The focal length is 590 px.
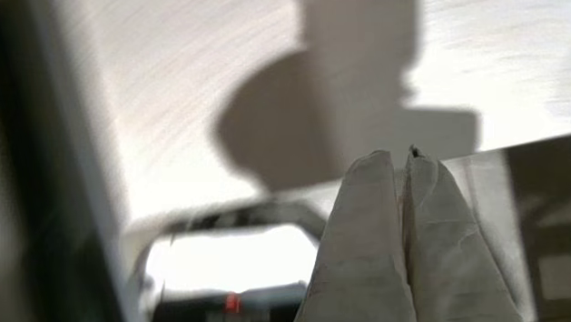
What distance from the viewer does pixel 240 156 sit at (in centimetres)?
35.4

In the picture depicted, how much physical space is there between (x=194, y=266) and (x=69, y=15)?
17.1 cm

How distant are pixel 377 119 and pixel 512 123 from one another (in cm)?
7.7

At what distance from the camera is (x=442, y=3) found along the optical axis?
0.335 metres

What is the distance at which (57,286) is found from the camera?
0.375 m

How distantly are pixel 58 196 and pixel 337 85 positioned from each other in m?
0.186

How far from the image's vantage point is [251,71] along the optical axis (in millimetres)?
354

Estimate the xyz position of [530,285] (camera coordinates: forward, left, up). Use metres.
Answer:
(0.334, -0.147, -0.074)

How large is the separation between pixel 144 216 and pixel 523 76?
0.238 m

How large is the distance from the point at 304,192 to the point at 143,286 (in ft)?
0.368

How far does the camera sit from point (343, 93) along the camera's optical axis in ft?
1.130

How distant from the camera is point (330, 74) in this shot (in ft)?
1.135

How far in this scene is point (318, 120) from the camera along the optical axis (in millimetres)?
347

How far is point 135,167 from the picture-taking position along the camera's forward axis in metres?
0.365

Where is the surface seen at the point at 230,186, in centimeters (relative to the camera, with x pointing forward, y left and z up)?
(35.4, 3.2, -1.5)

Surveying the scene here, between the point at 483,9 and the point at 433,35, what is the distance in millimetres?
31

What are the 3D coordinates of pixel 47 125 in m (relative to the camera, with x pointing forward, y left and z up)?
(0.376, 0.145, 0.021)

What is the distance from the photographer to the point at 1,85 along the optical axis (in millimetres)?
381
